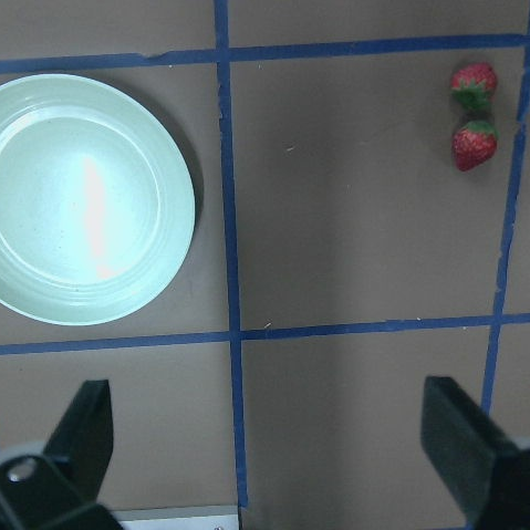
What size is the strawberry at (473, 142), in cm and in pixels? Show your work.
Actual span ≈ 3.2 cm
Opposite edges: (464, 125), (483, 161)
Span in the image = √((483 − 464)² + (161 − 125)²) = 41 px
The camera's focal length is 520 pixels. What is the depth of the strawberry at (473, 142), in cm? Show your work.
Distance from the camera = focal length × actual span ÷ span in the image = 520 × 3.2 ÷ 41 = 40.6 cm
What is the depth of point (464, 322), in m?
0.470
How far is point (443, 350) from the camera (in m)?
0.478
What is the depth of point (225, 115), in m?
0.407
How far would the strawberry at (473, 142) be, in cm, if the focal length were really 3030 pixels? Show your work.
Distance from the camera = focal length × actual span ÷ span in the image = 3030 × 3.2 ÷ 41 = 236.5 cm
